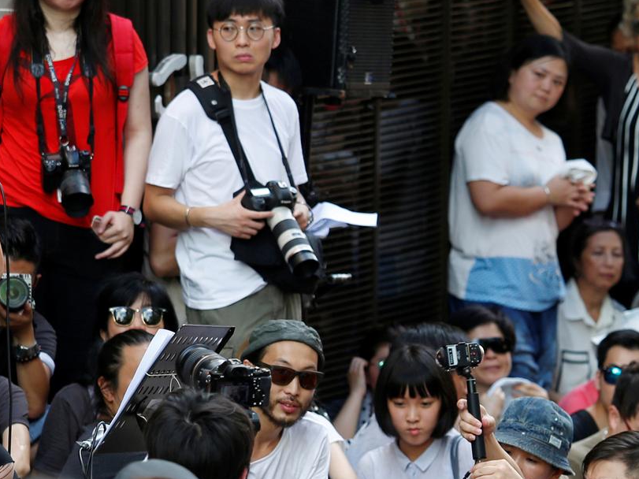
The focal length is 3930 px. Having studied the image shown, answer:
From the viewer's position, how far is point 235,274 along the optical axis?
552 inches

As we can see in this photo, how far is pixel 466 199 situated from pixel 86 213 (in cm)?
380

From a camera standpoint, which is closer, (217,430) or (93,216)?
(217,430)

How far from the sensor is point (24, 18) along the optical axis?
13.6 metres

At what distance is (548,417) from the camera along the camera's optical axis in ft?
42.3

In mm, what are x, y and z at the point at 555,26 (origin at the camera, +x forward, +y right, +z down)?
(18533, 1117, -1007)

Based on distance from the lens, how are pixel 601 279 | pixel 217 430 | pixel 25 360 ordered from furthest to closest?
1. pixel 601 279
2. pixel 25 360
3. pixel 217 430

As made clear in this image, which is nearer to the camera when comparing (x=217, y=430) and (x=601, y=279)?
(x=217, y=430)

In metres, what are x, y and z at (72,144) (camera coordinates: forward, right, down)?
(13.66, -0.86, -0.33)

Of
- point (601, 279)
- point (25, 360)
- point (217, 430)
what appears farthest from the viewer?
point (601, 279)

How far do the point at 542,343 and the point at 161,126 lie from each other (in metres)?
3.76

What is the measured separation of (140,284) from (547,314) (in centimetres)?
404

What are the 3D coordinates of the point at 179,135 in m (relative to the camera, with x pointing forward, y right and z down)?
(13.89, -0.50, -0.37)

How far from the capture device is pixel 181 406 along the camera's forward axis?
32.8 ft

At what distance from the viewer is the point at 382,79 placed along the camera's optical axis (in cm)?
1559

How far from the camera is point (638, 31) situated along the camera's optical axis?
59.5 feet

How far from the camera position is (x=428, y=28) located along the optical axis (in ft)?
60.5

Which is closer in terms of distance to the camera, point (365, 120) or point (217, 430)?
point (217, 430)

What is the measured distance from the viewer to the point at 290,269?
1378 cm

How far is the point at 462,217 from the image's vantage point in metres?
17.3

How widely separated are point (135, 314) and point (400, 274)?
5170mm

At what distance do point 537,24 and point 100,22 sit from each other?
522cm

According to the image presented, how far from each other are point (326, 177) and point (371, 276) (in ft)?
2.64
